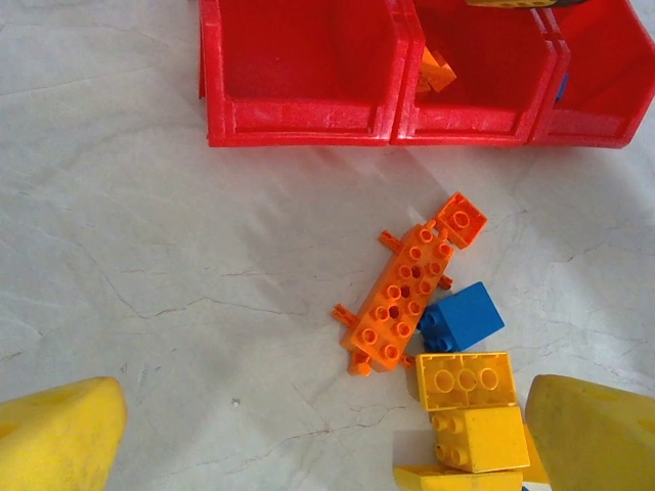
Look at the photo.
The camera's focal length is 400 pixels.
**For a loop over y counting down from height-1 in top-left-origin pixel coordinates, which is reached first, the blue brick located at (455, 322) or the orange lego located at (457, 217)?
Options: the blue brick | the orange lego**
the blue brick

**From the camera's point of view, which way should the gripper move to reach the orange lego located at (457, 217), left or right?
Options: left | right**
right

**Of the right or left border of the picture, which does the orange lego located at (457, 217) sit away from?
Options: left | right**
left

